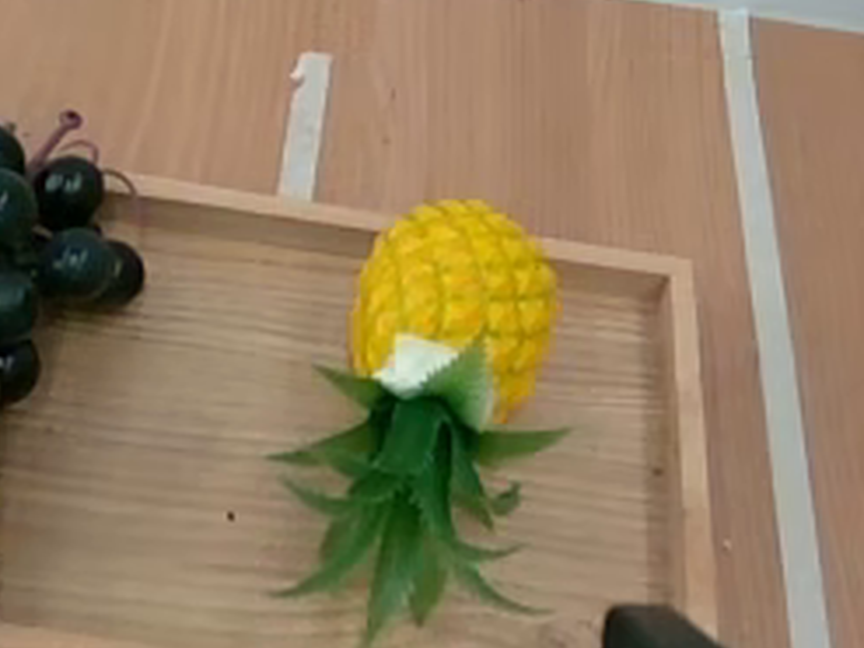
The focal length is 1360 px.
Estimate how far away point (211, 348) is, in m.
0.410
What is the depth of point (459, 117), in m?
0.493
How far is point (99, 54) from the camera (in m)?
0.490
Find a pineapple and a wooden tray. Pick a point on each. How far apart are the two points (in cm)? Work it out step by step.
Pineapple: pixel (456, 309), depth ≈ 36.0 cm
Wooden tray: pixel (138, 527), depth ≈ 37.3 cm
Difference across the image ≈ 10.5 cm
Depth difference = 37.3 - 36.0 = 1.3 cm
Total distance = sqrt(difference across the image^2 + depth difference^2) = sqrt(10.5^2 + 1.3^2) = 10.6 cm
